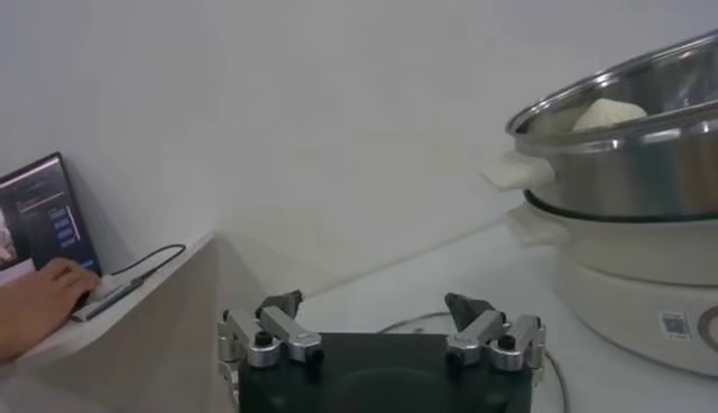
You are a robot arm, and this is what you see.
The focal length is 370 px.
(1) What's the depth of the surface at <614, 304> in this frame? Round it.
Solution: ~31 cm
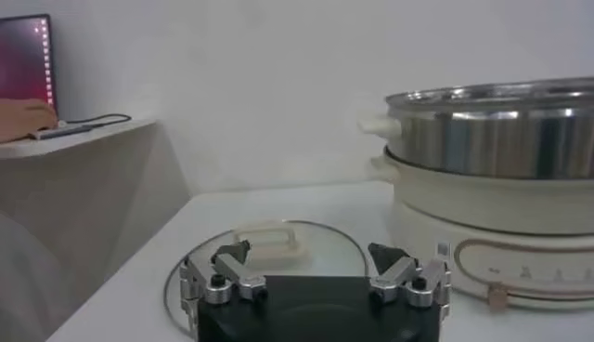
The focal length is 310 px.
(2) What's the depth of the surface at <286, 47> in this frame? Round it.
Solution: ~68 cm
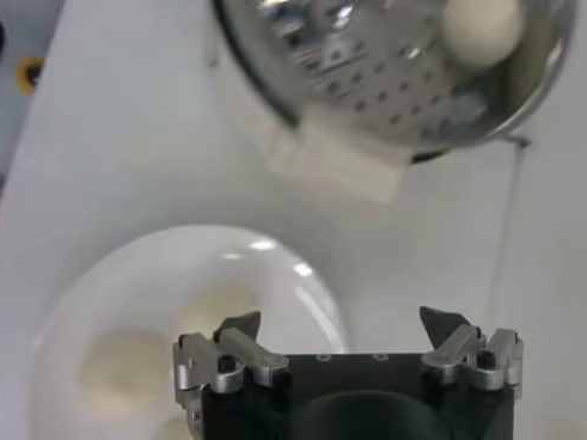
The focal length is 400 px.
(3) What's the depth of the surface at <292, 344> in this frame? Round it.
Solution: ~45 cm
